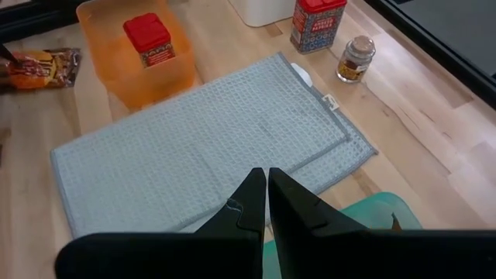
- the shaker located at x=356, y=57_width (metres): 0.041
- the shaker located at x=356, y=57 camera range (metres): 0.345
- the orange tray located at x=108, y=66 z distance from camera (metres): 0.407
